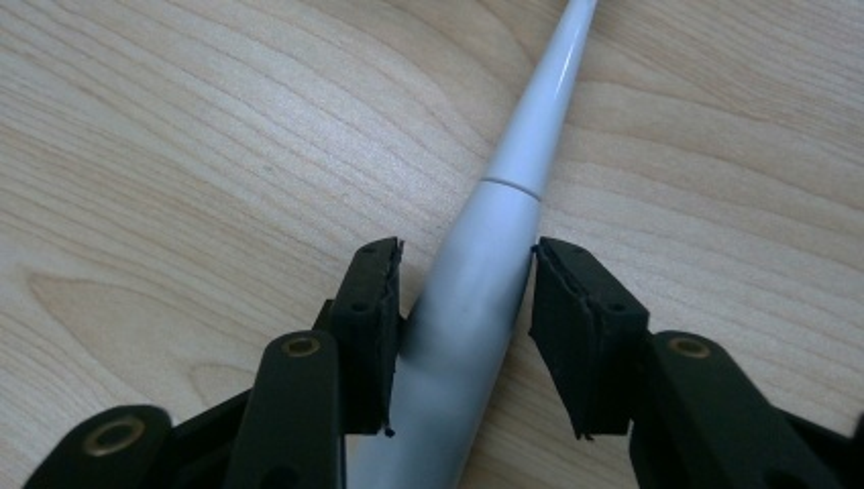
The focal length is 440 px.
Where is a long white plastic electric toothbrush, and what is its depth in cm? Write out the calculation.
Pixel: (465, 310)
Opposite edges: (449, 234), (528, 268)
Span in pixels = √((528 − 449)² + (268 − 234)²) = 86 px
Real span ≈ 1.7 cm
Distance = focal length × real span ÷ span in pixels = 440 × 1.7 ÷ 86 = 8.7 cm
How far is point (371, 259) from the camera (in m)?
0.09
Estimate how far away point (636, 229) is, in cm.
11.7
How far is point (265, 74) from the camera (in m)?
0.13
